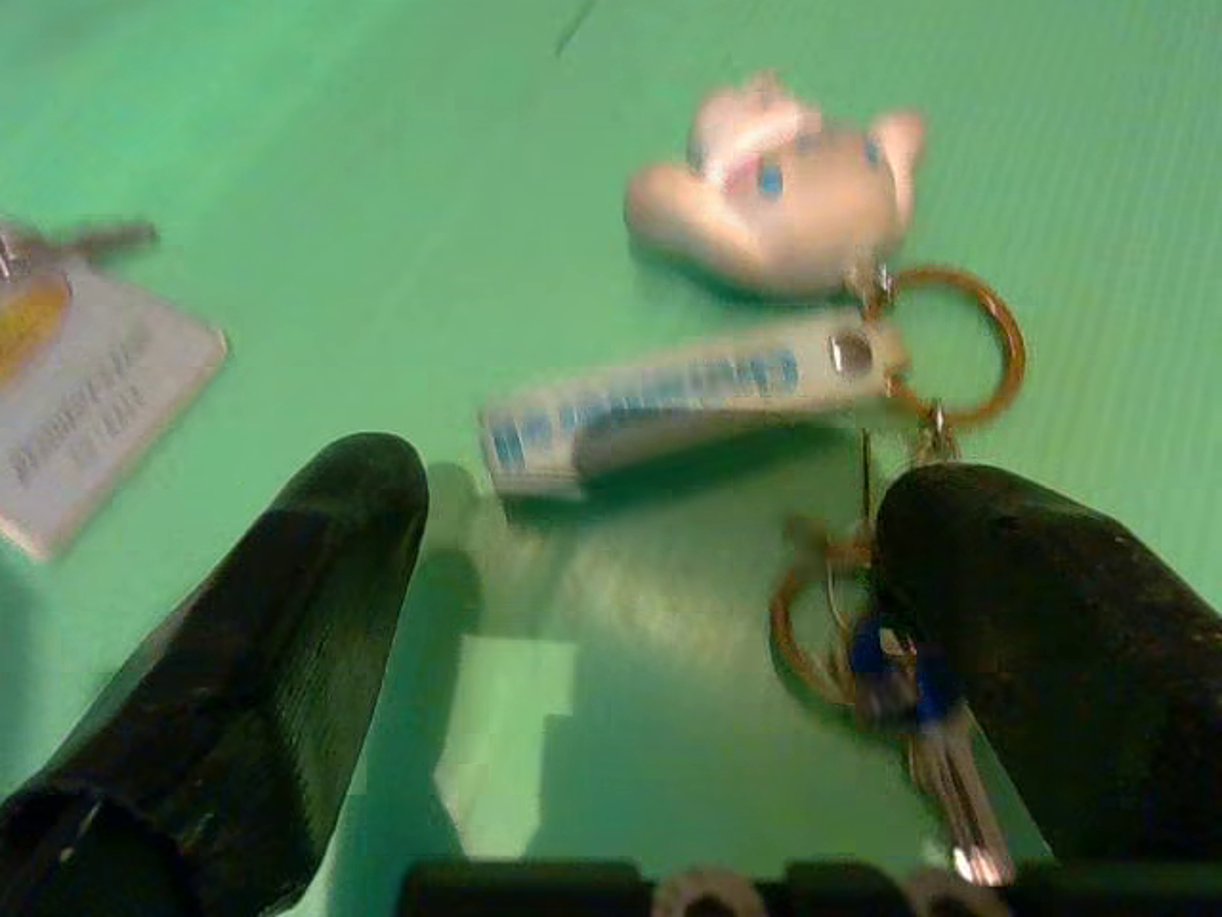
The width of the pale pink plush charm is 3.2 centimetres.
